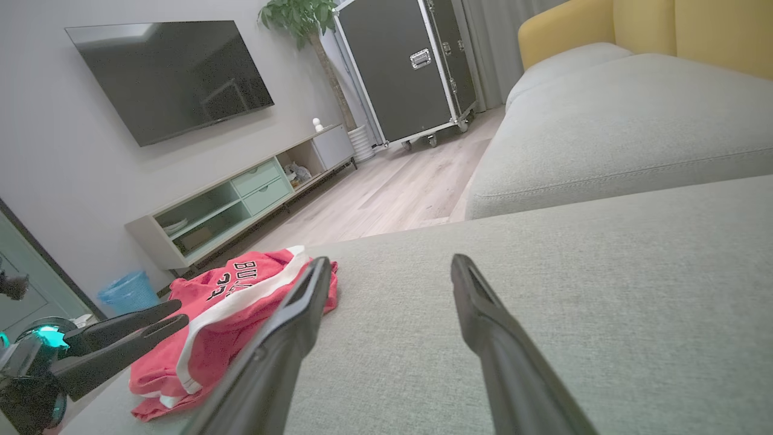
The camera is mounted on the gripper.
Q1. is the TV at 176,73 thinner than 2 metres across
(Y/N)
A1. Y

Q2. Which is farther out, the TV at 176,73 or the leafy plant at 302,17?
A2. the leafy plant

